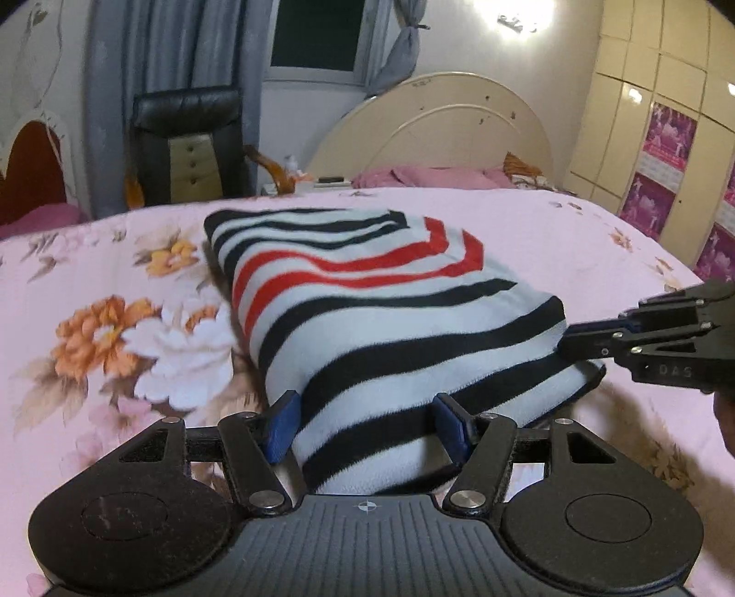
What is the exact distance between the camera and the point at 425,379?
0.156m

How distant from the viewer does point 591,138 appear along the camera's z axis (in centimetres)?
207.7

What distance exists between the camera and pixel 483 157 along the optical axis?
6.318ft

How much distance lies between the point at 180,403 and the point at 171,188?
1.191 meters

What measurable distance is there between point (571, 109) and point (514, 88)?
718mm

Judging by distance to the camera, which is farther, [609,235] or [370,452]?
[609,235]

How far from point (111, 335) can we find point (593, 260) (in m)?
0.629

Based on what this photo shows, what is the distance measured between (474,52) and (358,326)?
2085mm

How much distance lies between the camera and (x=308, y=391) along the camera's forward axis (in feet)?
0.499

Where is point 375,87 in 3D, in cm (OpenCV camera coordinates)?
(2.5, -115.3, 141.7)

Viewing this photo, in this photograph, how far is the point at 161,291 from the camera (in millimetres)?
254

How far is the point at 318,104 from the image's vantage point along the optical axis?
4.700 ft

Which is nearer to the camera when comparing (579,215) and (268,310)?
(268,310)

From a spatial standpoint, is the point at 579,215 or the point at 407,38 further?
the point at 407,38

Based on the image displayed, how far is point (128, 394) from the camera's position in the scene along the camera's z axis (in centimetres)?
17.5

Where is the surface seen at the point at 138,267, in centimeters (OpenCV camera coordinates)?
(-22.3, -5.1, 27.4)

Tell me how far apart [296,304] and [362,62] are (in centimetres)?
178.0

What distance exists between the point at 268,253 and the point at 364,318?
92 mm

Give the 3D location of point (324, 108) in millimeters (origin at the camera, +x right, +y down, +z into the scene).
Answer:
(-227, -1049, 1455)

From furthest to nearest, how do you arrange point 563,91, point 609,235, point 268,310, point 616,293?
point 563,91, point 609,235, point 616,293, point 268,310

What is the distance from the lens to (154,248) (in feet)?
0.996

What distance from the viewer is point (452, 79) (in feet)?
4.916

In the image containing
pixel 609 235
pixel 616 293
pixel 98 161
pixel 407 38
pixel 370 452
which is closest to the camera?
pixel 370 452
